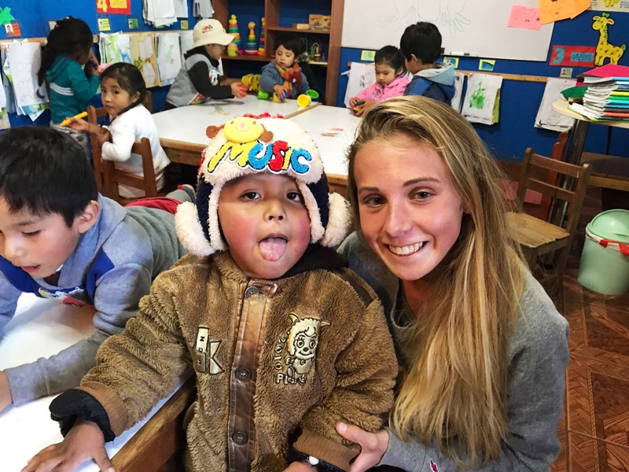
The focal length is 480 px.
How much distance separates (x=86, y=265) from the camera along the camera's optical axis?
3.23 ft

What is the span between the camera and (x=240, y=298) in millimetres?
902

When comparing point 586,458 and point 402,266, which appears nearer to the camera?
point 402,266

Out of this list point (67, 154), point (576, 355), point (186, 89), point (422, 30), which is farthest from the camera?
point (186, 89)

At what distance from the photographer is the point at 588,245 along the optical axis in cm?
276

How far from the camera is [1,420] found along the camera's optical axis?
31.2 inches

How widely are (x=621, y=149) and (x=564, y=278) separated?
2134 mm

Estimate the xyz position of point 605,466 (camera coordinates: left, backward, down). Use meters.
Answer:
(-1.05, -1.73, 0.83)

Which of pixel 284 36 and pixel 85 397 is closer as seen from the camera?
pixel 85 397

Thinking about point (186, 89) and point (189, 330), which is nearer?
point (189, 330)

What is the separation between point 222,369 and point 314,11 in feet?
16.1

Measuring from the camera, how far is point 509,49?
14.4ft

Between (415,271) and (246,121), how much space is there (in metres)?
0.42

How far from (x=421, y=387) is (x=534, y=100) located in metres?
4.26

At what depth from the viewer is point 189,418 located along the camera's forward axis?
937 mm

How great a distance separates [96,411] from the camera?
30.2 inches

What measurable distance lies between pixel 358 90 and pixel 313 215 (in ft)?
14.1

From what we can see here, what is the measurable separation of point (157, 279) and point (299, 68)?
3539mm

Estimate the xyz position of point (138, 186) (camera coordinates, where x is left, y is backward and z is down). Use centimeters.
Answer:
(88, -240, -25)

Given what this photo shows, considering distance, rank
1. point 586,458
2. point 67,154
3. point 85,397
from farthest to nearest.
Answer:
point 586,458 → point 67,154 → point 85,397

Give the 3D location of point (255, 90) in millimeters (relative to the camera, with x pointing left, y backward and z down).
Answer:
(548, -4449, -1339)

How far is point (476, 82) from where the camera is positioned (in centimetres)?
454

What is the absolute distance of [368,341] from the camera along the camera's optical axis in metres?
0.87
